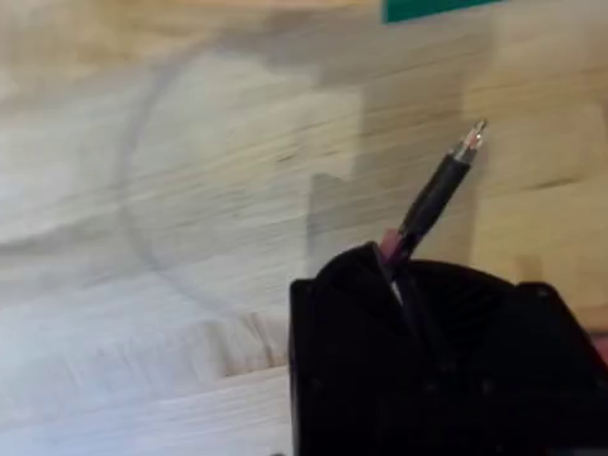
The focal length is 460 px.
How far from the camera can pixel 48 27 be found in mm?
295

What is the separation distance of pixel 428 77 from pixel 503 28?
0.169 feet

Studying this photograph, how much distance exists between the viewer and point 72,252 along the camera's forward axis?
326mm

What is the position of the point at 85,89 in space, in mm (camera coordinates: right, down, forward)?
(-146, -92, 303)

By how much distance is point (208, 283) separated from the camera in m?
0.328

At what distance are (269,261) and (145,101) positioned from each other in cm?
13.6

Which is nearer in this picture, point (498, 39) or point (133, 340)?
point (498, 39)

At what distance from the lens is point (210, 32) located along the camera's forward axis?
0.962ft

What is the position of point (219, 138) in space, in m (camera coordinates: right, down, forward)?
(-0.057, -0.060, 0.307)

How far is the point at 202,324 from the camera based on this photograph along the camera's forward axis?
334mm

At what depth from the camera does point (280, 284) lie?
0.327 metres

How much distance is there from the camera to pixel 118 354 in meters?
0.340

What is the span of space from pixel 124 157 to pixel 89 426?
0.213 m

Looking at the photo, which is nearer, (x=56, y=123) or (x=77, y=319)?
(x=56, y=123)

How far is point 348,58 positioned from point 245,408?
0.259 m

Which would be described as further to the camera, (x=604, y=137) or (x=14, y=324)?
(x=14, y=324)

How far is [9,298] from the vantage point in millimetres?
335
